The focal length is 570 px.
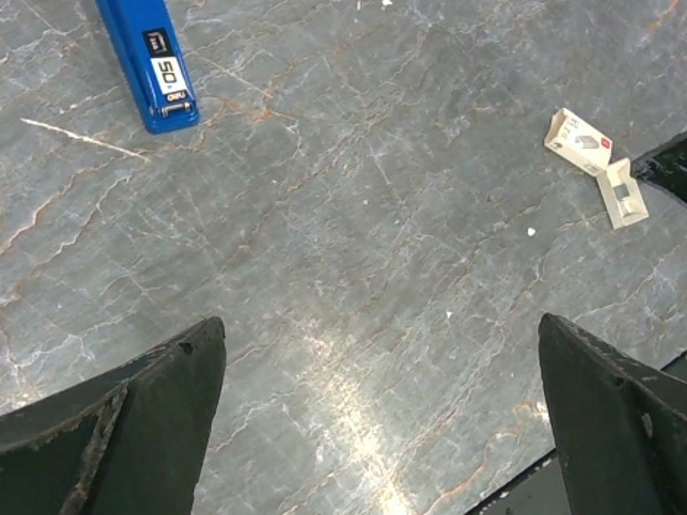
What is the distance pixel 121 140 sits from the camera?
34.6 cm

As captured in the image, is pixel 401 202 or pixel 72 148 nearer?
pixel 72 148

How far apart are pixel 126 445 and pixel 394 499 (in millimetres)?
302

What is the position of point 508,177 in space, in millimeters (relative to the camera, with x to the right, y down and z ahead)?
(127, -62, 433)

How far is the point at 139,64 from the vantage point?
1.067ft

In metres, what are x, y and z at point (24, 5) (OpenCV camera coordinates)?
(-0.184, -0.146, 0.341)

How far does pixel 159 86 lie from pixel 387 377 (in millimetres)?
223

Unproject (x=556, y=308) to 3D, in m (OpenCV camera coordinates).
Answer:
(0.164, 0.039, 0.428)

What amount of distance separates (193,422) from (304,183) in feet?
0.872

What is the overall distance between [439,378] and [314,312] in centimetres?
9.9

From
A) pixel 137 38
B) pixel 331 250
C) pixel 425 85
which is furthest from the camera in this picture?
pixel 425 85

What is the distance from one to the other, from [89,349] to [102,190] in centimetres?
9.0

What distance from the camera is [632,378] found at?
0.315 feet

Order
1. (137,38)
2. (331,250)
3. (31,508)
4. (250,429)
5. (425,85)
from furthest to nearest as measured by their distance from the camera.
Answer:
(425,85)
(331,250)
(250,429)
(137,38)
(31,508)

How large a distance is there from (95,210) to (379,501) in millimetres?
246

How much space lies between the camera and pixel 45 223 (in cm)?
32.7

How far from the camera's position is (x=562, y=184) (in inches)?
17.68

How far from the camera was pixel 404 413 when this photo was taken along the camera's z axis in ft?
1.230

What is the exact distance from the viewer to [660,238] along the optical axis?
1.560ft

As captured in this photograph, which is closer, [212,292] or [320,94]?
[212,292]

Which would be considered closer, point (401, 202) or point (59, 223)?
point (59, 223)

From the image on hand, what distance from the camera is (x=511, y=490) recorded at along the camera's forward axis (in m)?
0.390

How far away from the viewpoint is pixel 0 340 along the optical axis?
311 millimetres
